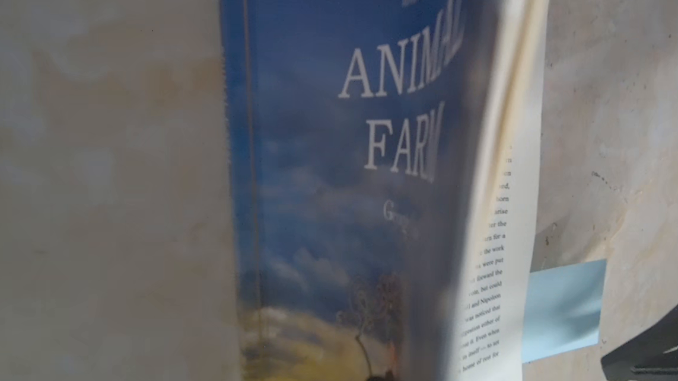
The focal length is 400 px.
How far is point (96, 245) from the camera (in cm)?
11.0
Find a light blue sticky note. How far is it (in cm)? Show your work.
Pixel: (565, 316)
Opposite edges: (559, 354), (567, 265)
Apparent size = √((567 − 559)² + (354 − 265)²) = 89 px
Physical size ≈ 5.5 cm
Distance from the camera = focal length × physical size ÷ apparent size = 400 × 5.5 ÷ 89 = 24.7 cm
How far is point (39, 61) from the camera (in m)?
0.098
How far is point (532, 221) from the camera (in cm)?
20.8
